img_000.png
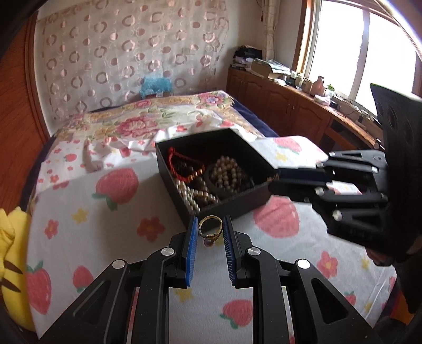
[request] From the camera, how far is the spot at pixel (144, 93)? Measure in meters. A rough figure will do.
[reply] 1.5 metres
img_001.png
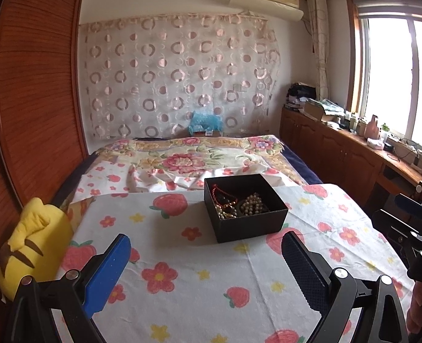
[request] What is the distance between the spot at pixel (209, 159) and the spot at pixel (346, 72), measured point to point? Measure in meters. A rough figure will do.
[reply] 1.8 metres
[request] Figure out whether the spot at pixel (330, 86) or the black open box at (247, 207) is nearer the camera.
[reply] the black open box at (247, 207)
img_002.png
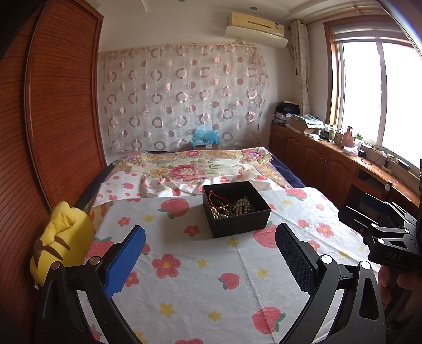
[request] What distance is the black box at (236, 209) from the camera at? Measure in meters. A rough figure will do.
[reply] 0.4 metres
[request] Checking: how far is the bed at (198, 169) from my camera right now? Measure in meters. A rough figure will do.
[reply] 1.2 metres
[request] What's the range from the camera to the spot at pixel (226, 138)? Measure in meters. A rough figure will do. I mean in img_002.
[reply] 2.2 metres
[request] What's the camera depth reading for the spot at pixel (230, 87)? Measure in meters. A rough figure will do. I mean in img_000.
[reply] 1.9 metres
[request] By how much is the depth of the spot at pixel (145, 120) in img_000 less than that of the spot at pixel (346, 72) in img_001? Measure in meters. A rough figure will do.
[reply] 0.5 metres
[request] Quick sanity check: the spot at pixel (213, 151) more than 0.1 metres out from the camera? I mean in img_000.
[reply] yes
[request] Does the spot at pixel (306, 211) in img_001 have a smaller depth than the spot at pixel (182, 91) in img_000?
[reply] yes
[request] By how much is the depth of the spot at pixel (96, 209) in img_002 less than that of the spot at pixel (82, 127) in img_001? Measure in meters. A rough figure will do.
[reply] 0.6 metres
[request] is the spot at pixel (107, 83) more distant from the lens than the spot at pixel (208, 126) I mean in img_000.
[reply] yes
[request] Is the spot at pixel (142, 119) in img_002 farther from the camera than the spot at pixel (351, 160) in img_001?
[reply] yes
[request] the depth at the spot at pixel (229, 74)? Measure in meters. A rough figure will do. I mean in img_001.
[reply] 1.9 metres
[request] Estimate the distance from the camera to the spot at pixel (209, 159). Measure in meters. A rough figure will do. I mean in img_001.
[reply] 1.2 metres
